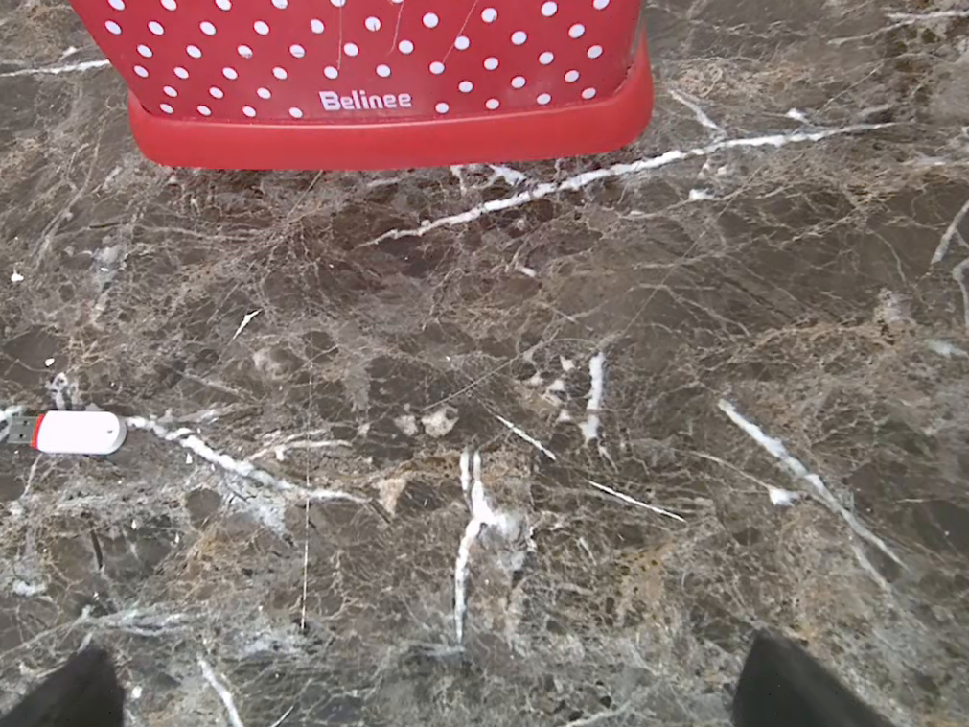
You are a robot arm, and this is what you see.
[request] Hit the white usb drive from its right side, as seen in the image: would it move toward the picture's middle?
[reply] no
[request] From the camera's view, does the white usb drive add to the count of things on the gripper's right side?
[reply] no
